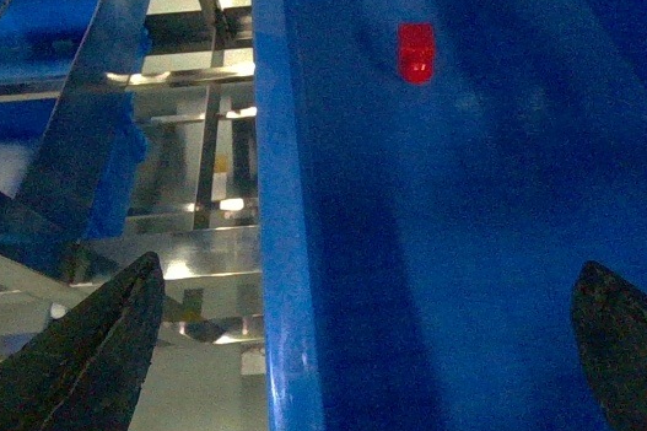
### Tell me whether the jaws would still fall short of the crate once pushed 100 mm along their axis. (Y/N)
N.

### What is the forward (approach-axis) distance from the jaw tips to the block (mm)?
365

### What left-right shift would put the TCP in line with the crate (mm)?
left 23

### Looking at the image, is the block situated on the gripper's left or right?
right

